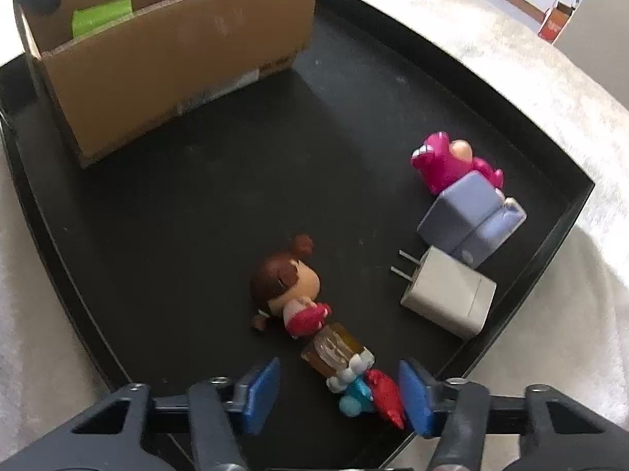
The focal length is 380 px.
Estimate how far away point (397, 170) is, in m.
0.24
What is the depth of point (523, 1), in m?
1.74
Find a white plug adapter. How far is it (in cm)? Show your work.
Pixel: (449, 298)
Opposite edges: (425, 317), (457, 261)
Size in the image = sqrt((457 - 425)^2 + (317 - 261)^2) = 64 px
Real size: about 3.4 cm
Distance from the camera = focal length * real size / size in the image = 380 * 3.4 / 64 = 20.2 cm
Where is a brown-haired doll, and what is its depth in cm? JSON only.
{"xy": [285, 288], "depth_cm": 16.3}
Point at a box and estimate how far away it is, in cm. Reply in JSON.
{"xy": [175, 47], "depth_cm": 16.3}
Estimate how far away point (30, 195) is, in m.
0.17
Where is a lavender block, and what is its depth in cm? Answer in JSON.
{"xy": [469, 219], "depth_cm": 18.4}
